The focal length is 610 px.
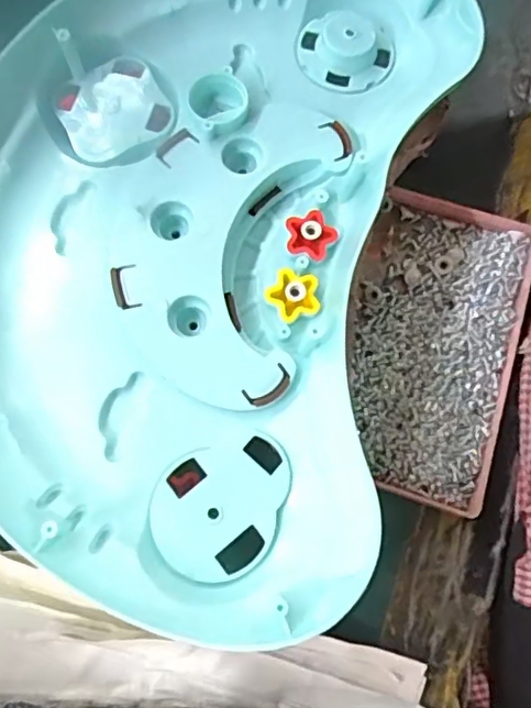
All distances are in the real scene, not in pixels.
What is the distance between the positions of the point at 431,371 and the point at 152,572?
0.168 m

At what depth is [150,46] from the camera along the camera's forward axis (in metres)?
0.314

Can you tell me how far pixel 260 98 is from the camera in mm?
314

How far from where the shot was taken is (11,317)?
277 millimetres

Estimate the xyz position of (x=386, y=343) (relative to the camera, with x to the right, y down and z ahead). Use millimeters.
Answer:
(64, -6, 332)

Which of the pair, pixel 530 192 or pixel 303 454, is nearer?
pixel 303 454

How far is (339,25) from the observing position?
1.048 feet

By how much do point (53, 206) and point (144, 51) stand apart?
0.324 ft

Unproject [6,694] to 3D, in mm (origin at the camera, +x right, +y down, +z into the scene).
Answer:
(-117, 152, 283)

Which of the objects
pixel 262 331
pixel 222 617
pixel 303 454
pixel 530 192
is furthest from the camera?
pixel 530 192

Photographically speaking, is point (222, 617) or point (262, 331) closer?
point (222, 617)

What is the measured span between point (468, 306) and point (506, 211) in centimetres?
7.3

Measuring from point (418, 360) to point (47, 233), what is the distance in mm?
199

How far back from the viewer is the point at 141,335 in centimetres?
28.4

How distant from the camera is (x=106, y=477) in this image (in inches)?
10.73

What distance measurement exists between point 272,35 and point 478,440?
24.2cm

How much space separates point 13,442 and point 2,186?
12.2 cm

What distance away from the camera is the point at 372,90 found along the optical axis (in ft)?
1.063

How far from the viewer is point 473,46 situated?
29.9cm

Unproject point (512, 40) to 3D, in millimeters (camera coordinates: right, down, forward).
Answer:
(160, -204, 391)

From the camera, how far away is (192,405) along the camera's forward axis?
0.912 feet

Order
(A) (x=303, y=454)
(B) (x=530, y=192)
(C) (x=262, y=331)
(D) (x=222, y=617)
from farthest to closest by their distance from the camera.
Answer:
(B) (x=530, y=192) → (C) (x=262, y=331) → (A) (x=303, y=454) → (D) (x=222, y=617)
